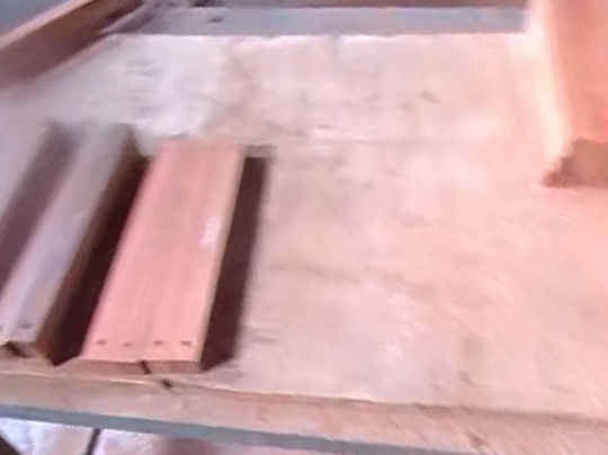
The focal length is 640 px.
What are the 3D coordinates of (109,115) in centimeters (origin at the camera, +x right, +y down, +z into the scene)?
(-27.7, -16.0, 91.4)

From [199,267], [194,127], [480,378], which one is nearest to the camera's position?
[480,378]

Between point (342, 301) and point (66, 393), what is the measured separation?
1.021 ft

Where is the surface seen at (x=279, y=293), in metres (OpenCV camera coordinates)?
(-0.027, 0.073, 0.714)

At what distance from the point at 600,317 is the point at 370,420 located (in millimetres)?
268

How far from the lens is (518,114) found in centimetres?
85.7

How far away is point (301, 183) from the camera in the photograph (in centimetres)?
83.1

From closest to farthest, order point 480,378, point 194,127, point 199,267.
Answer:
point 480,378 → point 199,267 → point 194,127

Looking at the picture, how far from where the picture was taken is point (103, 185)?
2.560 feet

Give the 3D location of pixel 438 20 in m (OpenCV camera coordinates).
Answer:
(0.222, -0.341, 1.056)

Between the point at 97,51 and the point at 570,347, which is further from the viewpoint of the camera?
the point at 97,51

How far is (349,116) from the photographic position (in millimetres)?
892

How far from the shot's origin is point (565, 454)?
0.609 m

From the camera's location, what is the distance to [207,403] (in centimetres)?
66.5

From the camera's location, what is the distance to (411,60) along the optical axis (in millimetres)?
981

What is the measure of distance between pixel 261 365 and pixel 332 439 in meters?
0.106

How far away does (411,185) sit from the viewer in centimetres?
80.6

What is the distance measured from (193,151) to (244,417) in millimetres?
348

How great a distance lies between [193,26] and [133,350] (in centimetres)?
66.2

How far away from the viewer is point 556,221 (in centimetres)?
76.0

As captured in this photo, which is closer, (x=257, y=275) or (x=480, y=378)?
(x=480, y=378)

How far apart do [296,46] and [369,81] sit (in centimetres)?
12.4

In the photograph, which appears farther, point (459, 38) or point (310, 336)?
point (459, 38)
